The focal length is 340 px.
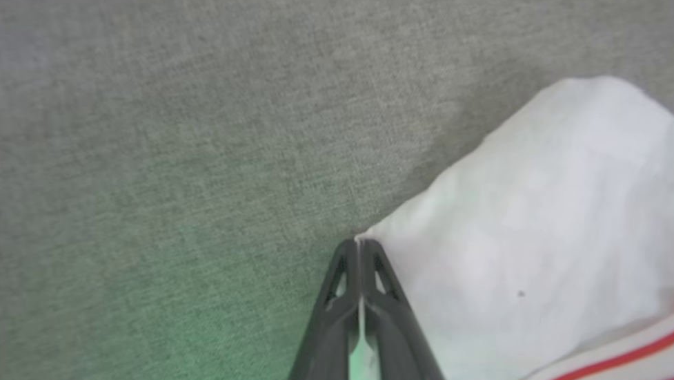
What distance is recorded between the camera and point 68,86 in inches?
4.44

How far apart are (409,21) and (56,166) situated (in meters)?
0.129

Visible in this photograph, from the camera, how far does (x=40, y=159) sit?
11.2 centimetres

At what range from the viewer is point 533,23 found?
13.0cm

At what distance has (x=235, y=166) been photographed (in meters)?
0.118

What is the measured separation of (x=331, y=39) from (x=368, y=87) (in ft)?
0.069

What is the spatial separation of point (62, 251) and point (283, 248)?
0.070 meters

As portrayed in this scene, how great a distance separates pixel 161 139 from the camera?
0.115m

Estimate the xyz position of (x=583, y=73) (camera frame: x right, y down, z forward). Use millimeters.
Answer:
(98, -47, 127)

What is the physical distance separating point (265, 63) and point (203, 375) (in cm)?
10.9

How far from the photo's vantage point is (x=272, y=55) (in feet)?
0.392

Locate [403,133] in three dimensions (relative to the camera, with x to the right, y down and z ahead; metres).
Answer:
(0.025, -0.021, 0.123)

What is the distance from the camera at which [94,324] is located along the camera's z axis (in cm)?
11.3

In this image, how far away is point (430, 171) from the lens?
0.124 m

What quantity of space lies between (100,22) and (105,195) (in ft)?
0.185

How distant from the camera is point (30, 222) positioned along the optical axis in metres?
0.111

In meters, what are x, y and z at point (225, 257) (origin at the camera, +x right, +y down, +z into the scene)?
(-0.037, 0.023, 0.117)

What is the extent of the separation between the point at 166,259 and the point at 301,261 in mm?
44
